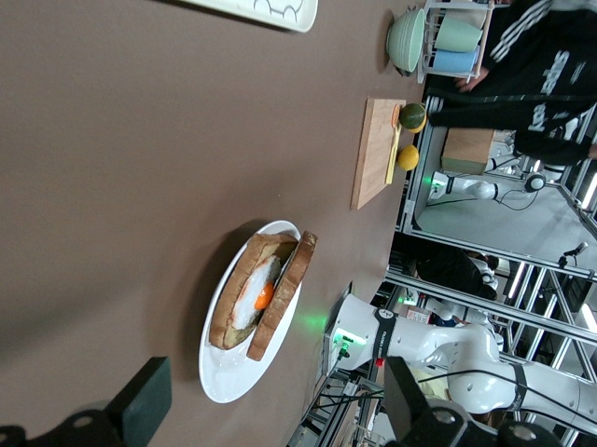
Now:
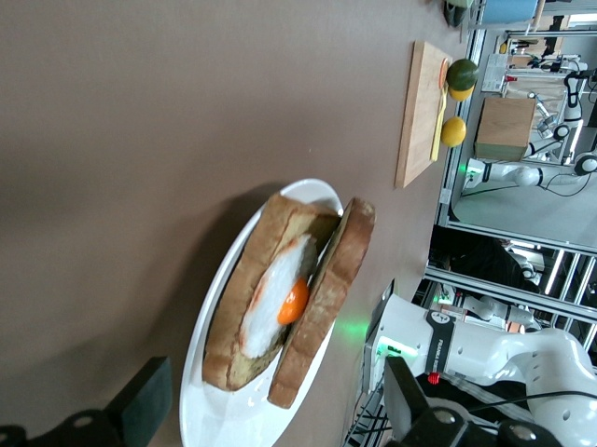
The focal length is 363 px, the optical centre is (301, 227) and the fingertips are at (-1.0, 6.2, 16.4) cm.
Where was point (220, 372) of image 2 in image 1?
[219, 336]
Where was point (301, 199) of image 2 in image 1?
[272, 233]
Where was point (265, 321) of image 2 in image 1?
[247, 307]
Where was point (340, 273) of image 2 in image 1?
[291, 279]
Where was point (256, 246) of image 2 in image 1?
[243, 263]
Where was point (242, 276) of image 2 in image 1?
[235, 280]
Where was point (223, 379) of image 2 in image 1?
[220, 341]
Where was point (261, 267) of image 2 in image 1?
[246, 275]
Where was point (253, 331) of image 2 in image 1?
[239, 313]
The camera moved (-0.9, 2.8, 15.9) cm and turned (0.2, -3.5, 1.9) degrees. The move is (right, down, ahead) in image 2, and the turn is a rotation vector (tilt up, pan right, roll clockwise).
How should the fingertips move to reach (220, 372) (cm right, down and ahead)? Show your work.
Same point in image 1: (219, 336)
Lens distortion: small
Corrected for the turn = (219, 336) rotated by (-0.2, 3.5, -1.9) degrees = (246, 338)
Disparity in y = 338 - 372 = -34 px
Pixels from centre = 338 - 227 = 111 px
Depth = (focal length * move down - pixels from centre * move ahead) / disparity = (363 * 2.8 - 111 * 15.9) / (-34) = (1016.4 - 1764.9) / (-34) = -748.5 / (-34) = 22.0 cm
Right of the camera = (x - centre x) * depth / focal length = (220 - 301) * 22.0 / 363 = -4.9 cm
Down from the camera = (y - centre y) * depth / focal length = (372 - 227) * 22.0 / 363 = 8.8 cm
From the fingertips = (right, down, depth) - fingertips = (-4.9, 8.8, 22.0) - (-1.0, 6.2, 16.4) = (-3.9, 2.6, 5.6) cm
Between the fingers? no
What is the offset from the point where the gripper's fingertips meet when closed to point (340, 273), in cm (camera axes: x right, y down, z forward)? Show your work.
Same point in image 1: (291, 279)
Lens distortion: small
Corrected for the turn = (291, 279) rotated by (-0.2, 3.5, -1.9) degrees = (315, 280)
Disparity in x = 315 - 340 = -25 px
Pixels from centre = 315 - 301 = 14 px
Depth = (focal length * move right - pixels from centre * move ahead) / disparity = (363 * (-0.9) - 14 * 15.9) / (-25) = (-326.7 - 222.6) / (-25) = -549.3 / (-25) = 22.0 cm
Right of the camera = (x - centre x) * depth / focal length = (340 - 301) * 22.0 / 363 = 2.4 cm
Down from the camera = (y - centre y) * depth / focal length = (273 - 227) * 22.0 / 363 = 2.8 cm
From the fingertips = (right, down, depth) - fingertips = (2.4, 2.8, 22.0) - (-1.0, 6.2, 16.4) = (3.4, -3.4, 5.6) cm
Between the fingers? no
